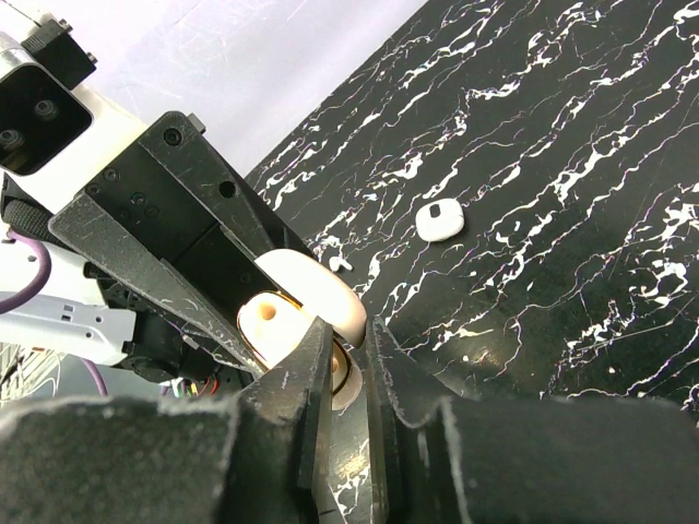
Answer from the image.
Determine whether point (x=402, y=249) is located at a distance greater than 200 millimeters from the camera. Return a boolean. true
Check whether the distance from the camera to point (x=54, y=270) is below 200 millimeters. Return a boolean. false
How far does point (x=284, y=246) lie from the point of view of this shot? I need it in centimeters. 20.5 centimeters
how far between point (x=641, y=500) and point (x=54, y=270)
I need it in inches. 14.7 inches
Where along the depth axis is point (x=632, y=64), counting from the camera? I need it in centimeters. 45.3 centimeters
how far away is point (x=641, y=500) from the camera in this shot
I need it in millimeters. 28 millimeters
